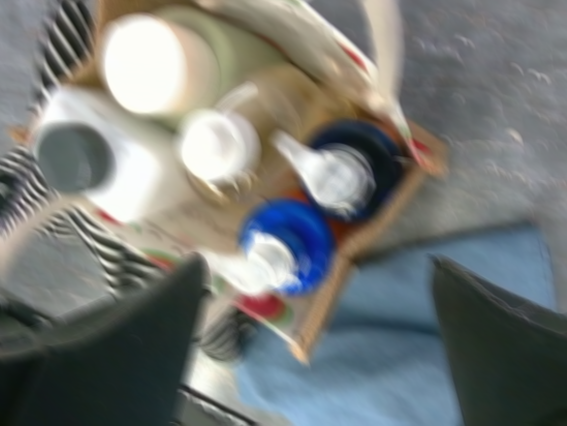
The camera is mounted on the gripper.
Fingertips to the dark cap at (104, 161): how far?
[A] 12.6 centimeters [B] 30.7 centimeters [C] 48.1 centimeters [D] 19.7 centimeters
[A] 12.6 centimeters
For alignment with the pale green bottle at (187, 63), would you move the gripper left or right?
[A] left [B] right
[A] left
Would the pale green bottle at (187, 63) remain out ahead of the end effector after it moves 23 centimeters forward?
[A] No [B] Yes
[A] No
